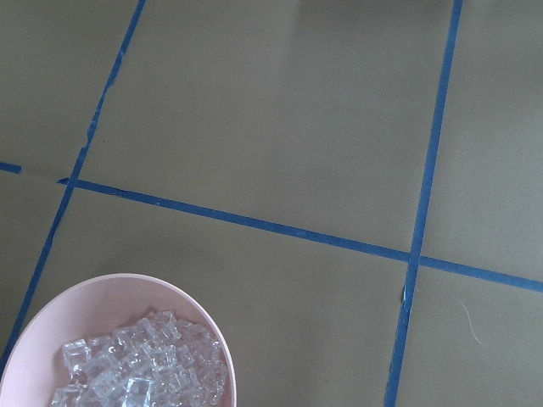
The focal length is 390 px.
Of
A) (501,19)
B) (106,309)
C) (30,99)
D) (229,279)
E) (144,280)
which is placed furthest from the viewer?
(30,99)

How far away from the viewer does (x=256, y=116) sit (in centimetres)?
46.7

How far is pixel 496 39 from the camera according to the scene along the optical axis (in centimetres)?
46.0

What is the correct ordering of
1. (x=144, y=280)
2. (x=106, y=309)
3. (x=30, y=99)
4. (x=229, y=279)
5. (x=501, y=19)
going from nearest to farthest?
(x=144, y=280) → (x=106, y=309) → (x=229, y=279) → (x=501, y=19) → (x=30, y=99)

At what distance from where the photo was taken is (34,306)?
17.32 inches

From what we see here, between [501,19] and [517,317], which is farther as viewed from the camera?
[501,19]

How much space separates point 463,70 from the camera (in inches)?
17.89

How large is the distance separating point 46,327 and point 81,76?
31.9 cm

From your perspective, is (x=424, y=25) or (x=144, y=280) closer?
(x=144, y=280)

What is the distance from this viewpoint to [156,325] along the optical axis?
0.385 metres

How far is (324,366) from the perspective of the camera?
39.3cm

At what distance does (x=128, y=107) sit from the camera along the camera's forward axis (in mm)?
489

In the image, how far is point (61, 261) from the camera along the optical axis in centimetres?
44.9

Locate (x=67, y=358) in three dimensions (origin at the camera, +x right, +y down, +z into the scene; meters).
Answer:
(-0.197, 0.150, 0.377)

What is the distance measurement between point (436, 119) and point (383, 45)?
11.3cm

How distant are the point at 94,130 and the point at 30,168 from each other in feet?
0.301

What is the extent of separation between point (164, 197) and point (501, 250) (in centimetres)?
36.9

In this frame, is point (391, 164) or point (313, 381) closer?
point (313, 381)

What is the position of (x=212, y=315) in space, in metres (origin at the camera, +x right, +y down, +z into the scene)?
(-0.064, 0.121, 0.417)

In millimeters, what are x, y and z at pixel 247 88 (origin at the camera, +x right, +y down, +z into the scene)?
(-31, -138, 478)

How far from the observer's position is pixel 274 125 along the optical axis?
0.463 meters

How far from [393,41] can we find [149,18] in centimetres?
31.5
